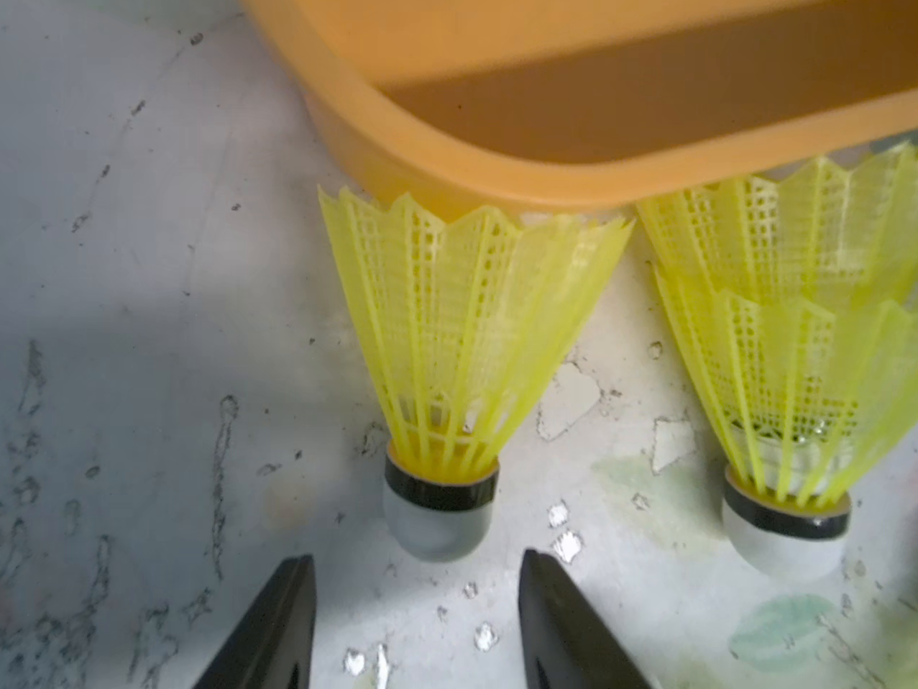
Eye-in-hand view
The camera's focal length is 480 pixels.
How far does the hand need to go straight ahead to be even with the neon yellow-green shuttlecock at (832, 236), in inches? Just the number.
1.3

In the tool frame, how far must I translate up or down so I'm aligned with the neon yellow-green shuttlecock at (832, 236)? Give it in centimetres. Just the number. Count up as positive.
5.1

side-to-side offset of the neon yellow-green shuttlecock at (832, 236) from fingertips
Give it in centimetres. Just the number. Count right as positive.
8.8

